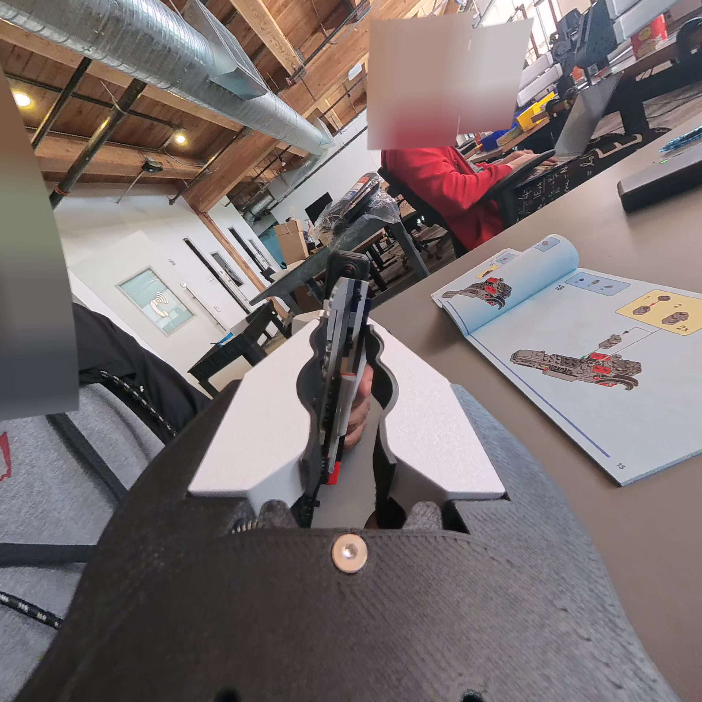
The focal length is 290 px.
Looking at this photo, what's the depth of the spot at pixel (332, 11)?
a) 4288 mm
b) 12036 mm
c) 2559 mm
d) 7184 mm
a
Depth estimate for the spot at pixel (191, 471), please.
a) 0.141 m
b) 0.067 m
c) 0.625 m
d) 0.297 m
b
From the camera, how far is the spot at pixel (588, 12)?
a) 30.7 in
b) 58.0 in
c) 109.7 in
a
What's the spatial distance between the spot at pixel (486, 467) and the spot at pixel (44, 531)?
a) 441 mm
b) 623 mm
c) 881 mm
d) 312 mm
d
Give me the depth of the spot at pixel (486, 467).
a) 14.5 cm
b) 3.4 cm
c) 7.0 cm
c
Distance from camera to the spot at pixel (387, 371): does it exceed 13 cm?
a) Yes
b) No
b
